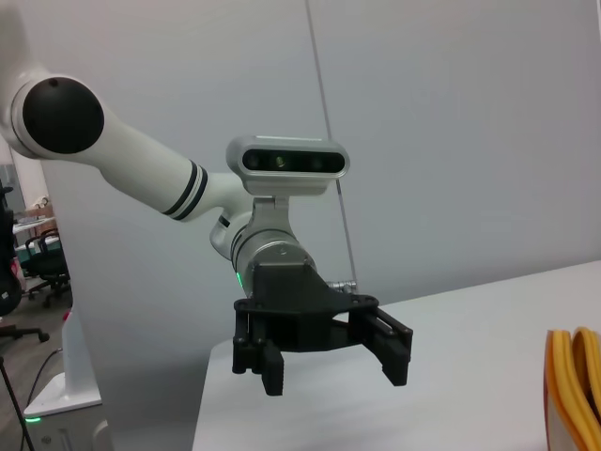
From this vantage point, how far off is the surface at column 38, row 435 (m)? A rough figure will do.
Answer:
1.85 m
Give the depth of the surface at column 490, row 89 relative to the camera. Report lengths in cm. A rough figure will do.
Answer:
90 cm
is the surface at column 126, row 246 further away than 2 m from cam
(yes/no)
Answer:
No
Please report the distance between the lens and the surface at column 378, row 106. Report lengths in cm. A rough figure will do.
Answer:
89 cm
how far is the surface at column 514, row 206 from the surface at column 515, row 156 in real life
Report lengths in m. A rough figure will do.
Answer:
0.08 m
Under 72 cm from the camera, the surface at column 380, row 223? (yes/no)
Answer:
No
